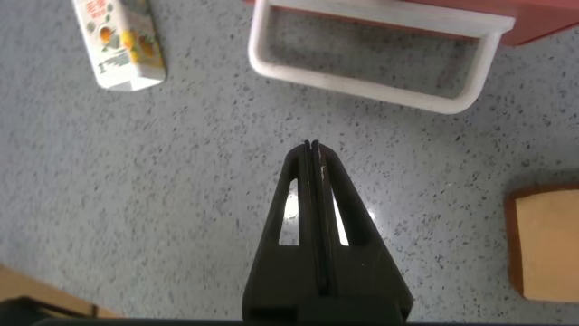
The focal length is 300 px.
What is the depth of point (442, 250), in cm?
23.8
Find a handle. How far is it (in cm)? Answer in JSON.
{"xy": [483, 26], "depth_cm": 16.1}
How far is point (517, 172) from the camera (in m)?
0.216
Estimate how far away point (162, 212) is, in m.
0.290
